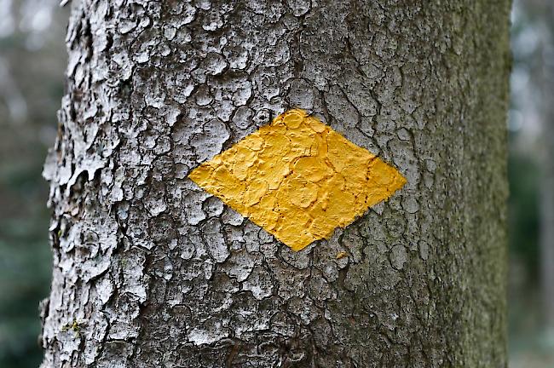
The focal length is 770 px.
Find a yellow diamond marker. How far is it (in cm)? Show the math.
Position in the image: (297, 179)
Edges: (190, 174), (403, 184)
Apparent size = √((403 − 190)² + (184 − 174)²) = 213 px
Actual size ≈ 14.7 cm
Depth = focal length × actual size ÷ apparent size = 770 × 14.7 ÷ 213 = 53.1 cm
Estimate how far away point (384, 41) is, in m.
0.542
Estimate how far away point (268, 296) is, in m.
0.519
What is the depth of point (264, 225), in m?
0.525
